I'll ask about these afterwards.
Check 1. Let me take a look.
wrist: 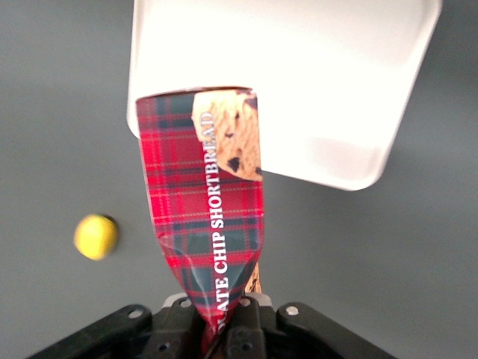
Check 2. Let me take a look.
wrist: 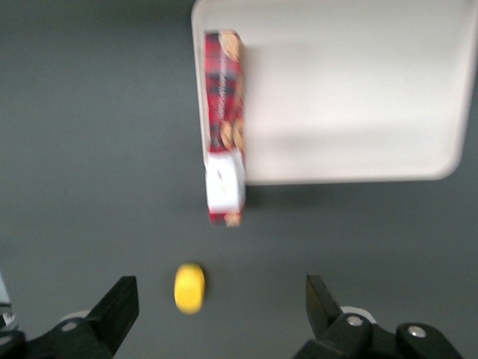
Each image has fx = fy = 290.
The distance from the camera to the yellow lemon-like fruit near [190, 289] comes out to 48.9 centimetres.
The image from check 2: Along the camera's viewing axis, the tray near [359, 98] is 41.8 centimetres out.
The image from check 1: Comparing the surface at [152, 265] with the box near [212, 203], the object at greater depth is the surface at [152, 265].
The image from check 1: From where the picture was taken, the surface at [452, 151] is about 39.7 centimetres away.
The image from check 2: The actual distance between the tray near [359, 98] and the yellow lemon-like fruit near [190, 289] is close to 40.3 centimetres.
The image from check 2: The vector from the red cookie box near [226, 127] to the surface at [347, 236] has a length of 27.7 centimetres.
